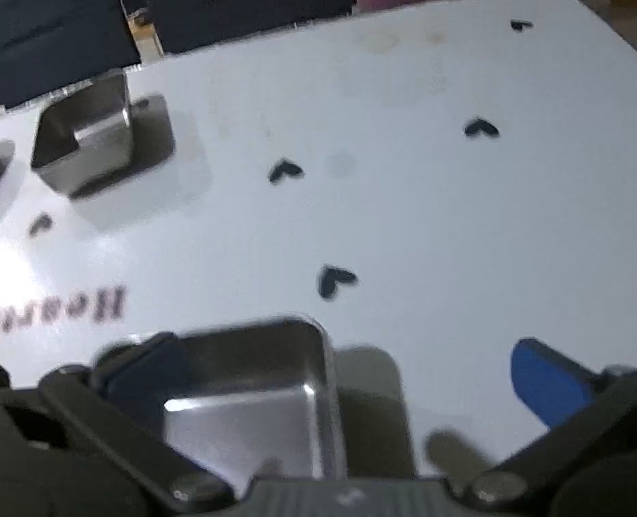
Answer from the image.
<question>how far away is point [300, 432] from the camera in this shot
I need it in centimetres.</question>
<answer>25.1 centimetres</answer>
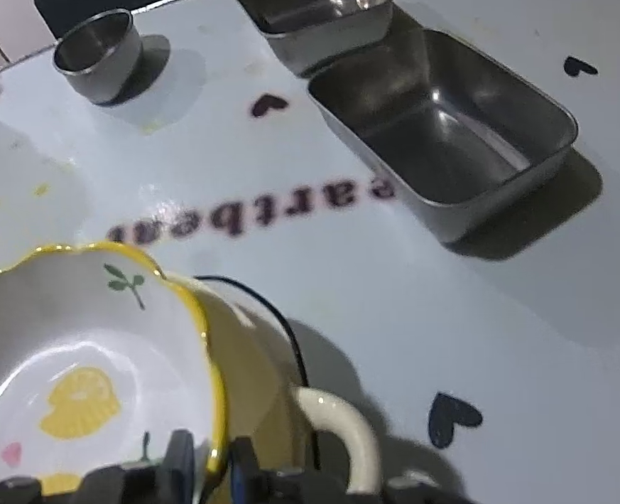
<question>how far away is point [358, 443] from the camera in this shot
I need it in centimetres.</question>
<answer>15.4 centimetres</answer>
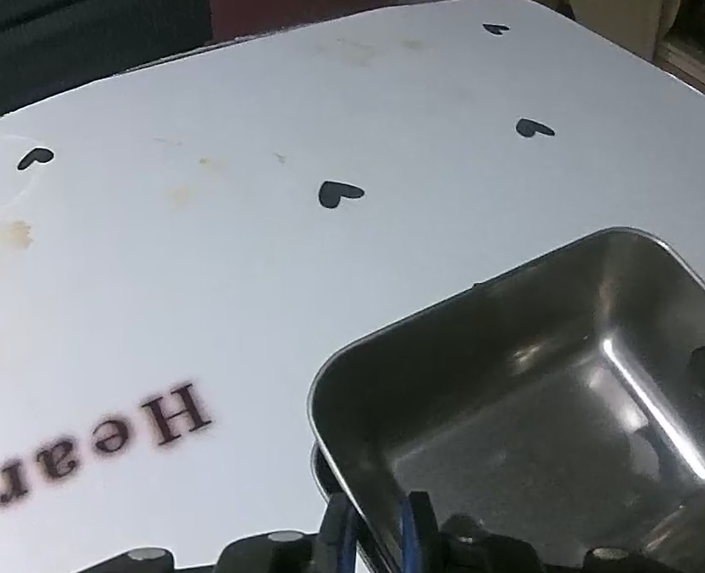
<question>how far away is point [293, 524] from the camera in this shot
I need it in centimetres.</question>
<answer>23.1 centimetres</answer>
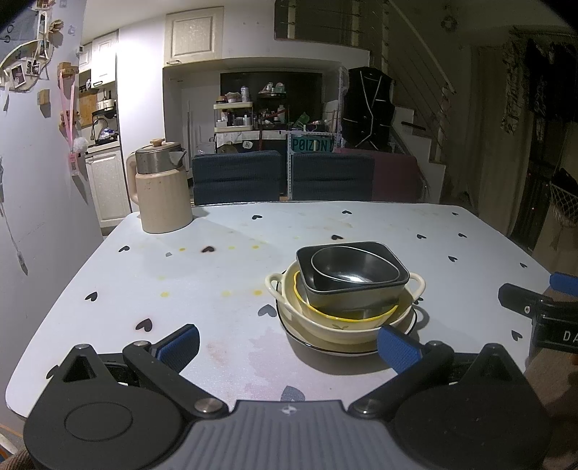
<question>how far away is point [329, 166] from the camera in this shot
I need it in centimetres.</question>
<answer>112.9 centimetres</answer>
